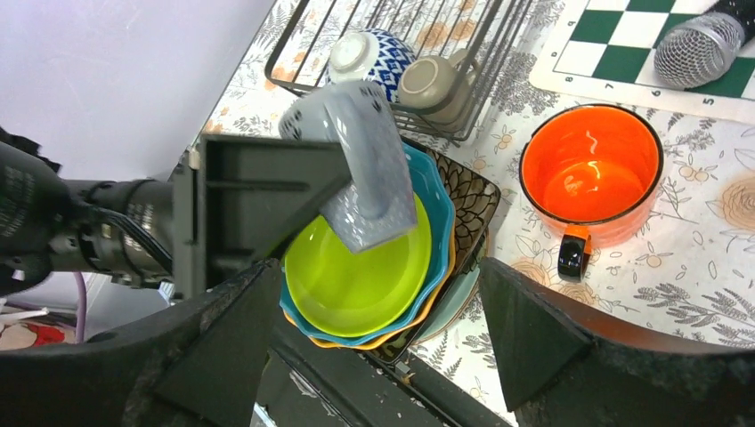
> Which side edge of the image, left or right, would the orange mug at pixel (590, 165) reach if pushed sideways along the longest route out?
left
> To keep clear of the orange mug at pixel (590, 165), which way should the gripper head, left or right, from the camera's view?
left
